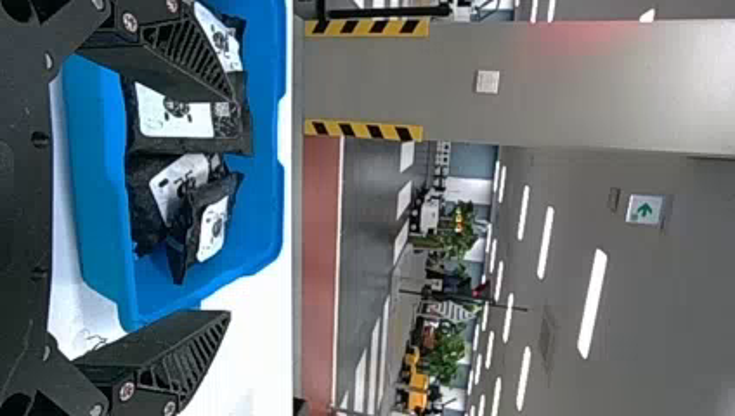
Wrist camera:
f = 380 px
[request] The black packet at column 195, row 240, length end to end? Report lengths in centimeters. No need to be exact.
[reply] 10 cm
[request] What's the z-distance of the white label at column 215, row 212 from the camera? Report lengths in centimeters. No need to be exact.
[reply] 36 cm
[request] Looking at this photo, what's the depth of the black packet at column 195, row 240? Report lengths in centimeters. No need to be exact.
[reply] 33 cm
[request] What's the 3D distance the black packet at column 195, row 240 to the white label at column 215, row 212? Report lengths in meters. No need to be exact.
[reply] 0.04 m
